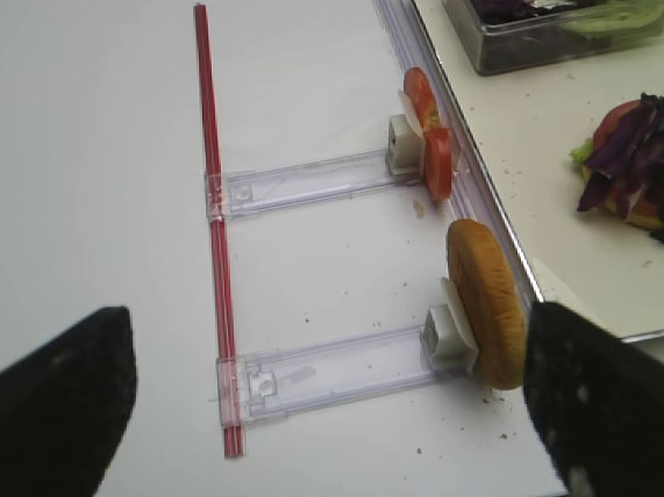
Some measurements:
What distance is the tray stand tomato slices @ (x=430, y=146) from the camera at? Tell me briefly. The tray stand tomato slices @ (x=430, y=146) sits about 13.9 in away.
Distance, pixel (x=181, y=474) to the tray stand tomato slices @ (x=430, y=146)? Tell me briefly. That's roughly 9.3 in.
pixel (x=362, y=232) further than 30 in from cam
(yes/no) no
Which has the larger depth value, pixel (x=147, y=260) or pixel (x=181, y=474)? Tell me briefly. Pixel (x=147, y=260), I'd say.
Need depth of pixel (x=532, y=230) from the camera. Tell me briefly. Approximately 14.7 in.
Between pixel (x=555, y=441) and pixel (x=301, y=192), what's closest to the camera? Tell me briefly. I'd say pixel (x=555, y=441).
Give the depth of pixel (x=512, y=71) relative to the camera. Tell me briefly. That's 17.6 in.
